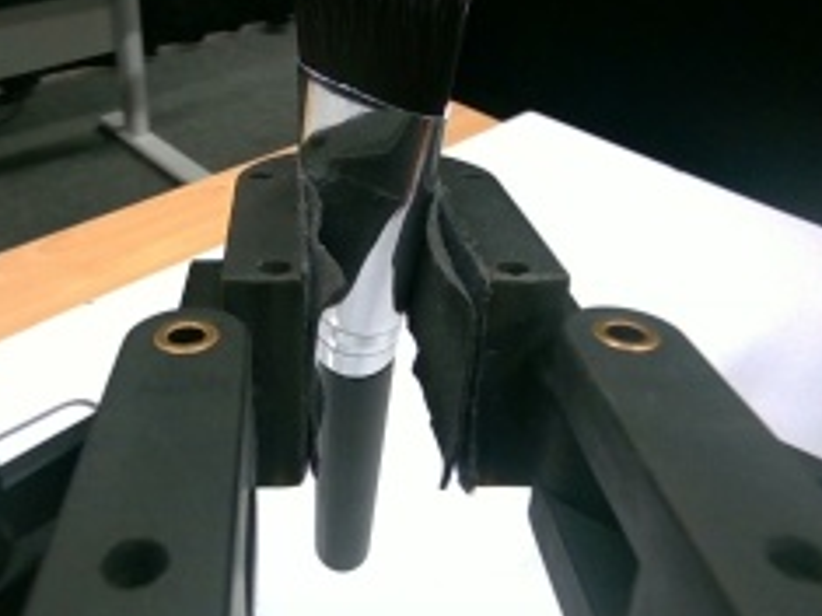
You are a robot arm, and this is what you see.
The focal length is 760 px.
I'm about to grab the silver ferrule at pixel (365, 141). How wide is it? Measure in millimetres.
14 mm

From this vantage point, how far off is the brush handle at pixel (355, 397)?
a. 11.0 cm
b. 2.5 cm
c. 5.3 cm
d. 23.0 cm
a

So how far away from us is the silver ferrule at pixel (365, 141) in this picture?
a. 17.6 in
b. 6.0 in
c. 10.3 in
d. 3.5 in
d

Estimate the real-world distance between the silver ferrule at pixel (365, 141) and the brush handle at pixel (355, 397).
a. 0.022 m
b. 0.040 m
b

